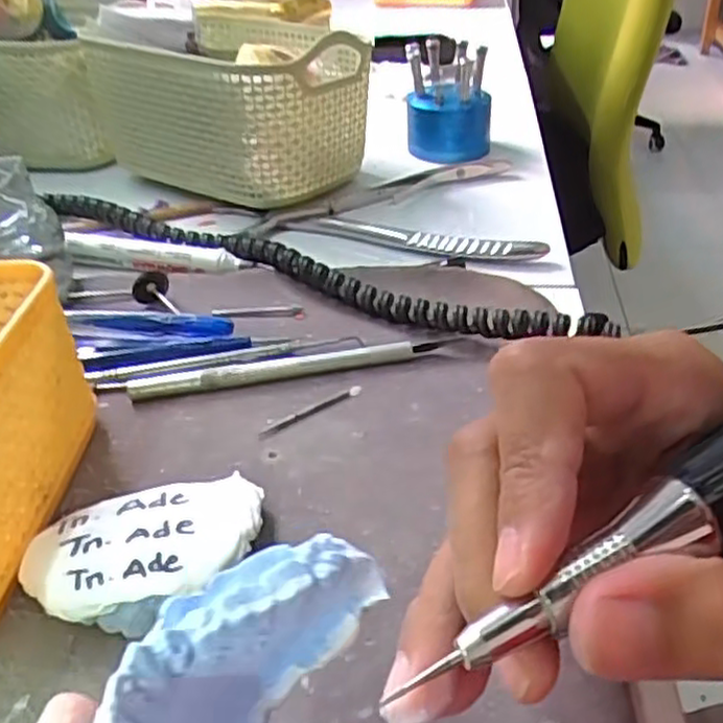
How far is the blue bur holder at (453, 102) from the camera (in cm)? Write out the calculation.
Opposite edges: (435, 37), (436, 164)
Physical span ≈ 8.9 cm
Apparent span = √((436 - 435)² + (164 - 37)²) = 127 px
Focal length ≈ 750 px
Distance = focal length · physical span / apparent span = 750 · 8.9 / 127 = 52.6 cm
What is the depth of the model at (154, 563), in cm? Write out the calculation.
Opposite edges: (49, 614), (238, 470)
Physical span ≈ 7.2 cm
Apparent span = √((238 - 49)² + (614 - 470)²) = 238 px
Distance = focal length · physical span / apparent span = 750 · 7.2 / 238 = 22.7 cm
